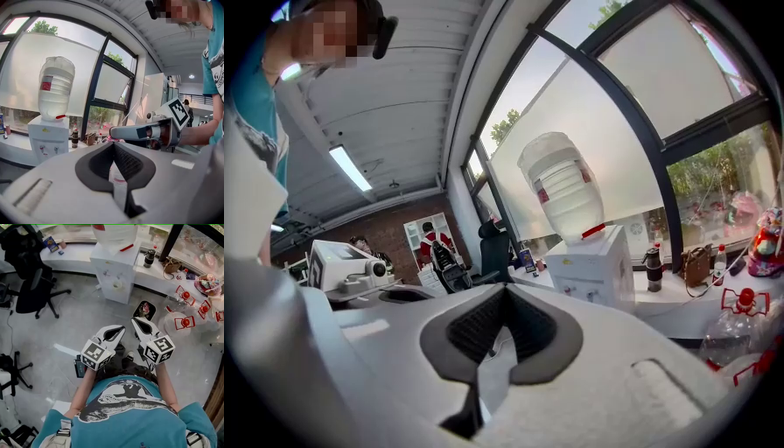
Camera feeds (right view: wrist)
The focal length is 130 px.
Is the spot at x=396, y=191 or is the spot at x=509, y=204 the farther one from the camera?

The spot at x=396, y=191

closer one? the spot at x=466, y=150 / the spot at x=443, y=217

The spot at x=466, y=150

what's the real distance the spot at x=555, y=166 to the spot at x=509, y=204

Around 4.5 feet

Judge whether the spot at x=434, y=193 lies more than 5.1 feet away from the camera.

Yes

